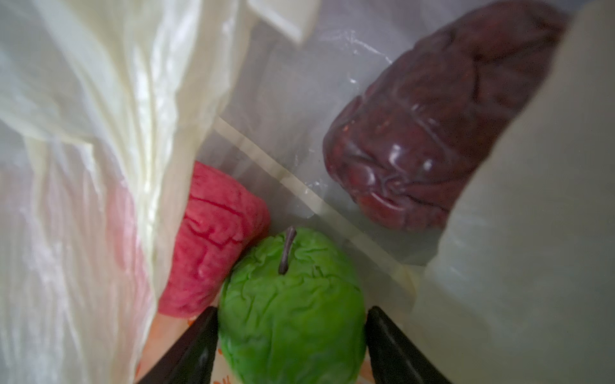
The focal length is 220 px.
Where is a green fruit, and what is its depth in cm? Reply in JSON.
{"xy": [291, 319], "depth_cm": 7.6}
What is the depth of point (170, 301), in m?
0.081
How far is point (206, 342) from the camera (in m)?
0.079
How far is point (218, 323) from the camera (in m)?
0.086
